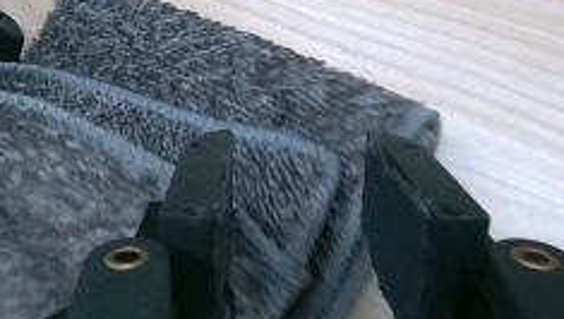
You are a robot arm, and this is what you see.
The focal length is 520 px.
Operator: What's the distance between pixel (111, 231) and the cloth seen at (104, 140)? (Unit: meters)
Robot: 0.03 meters
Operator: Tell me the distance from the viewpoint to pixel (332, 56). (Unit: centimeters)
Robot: 20 centimeters
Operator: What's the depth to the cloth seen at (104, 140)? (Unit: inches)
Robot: 6 inches
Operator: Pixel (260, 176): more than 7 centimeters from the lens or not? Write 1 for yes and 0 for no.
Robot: 1
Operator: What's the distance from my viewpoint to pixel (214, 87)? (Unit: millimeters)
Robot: 174 millimeters
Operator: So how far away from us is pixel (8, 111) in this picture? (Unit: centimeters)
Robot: 17 centimeters
